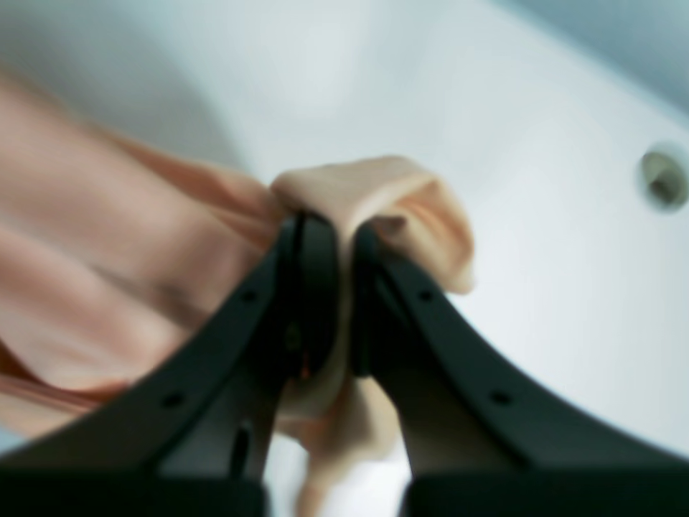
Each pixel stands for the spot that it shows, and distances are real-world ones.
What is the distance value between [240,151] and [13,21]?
0.209 metres

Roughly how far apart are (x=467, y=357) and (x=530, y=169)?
0.385 m

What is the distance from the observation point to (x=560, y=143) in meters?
0.410

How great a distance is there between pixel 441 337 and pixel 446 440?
0.056 ft

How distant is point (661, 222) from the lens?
42.0cm

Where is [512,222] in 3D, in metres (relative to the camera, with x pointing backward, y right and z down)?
(-0.382, 0.161, -0.035)

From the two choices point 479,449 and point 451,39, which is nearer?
point 479,449

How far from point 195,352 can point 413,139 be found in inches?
13.57

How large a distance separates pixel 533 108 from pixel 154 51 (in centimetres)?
36.8

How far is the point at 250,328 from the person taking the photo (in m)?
0.074

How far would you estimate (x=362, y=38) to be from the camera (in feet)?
1.261

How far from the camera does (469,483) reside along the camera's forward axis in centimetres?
3.8

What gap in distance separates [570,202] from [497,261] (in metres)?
0.108

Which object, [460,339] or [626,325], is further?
[626,325]

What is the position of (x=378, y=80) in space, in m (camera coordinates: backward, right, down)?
(-0.380, 0.033, -0.171)

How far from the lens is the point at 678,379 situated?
399mm

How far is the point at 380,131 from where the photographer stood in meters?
0.369

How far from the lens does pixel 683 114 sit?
44.9cm

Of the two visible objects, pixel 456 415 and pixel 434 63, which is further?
pixel 434 63

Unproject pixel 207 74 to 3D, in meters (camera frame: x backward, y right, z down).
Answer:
(-0.344, -0.121, -0.162)

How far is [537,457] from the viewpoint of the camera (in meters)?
0.048
